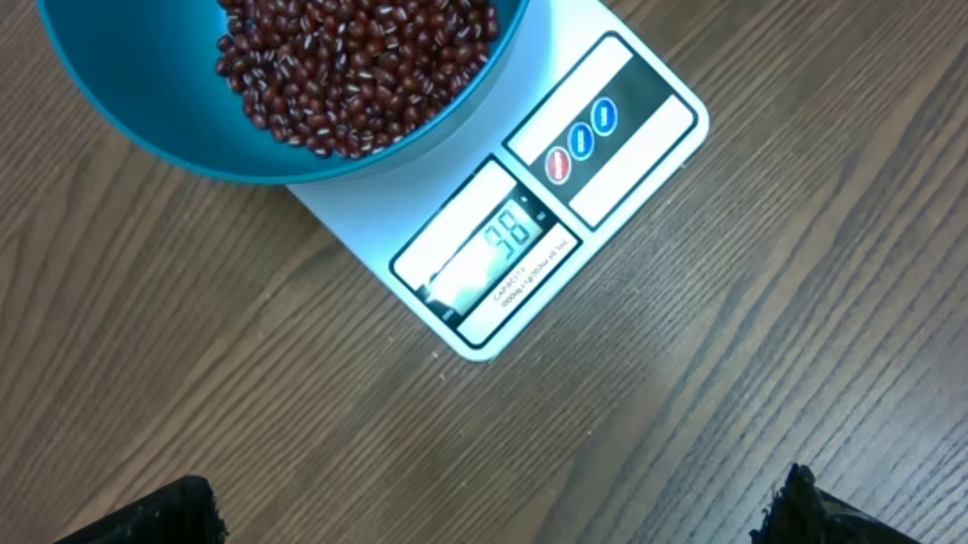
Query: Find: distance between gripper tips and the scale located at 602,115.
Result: Straight-line range from the fingertips to the scale located at 602,115: 198 mm.
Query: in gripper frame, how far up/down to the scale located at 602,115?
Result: For the arm to point straight at the scale located at 602,115, its up/down shift in the tool frame is 36 mm up.
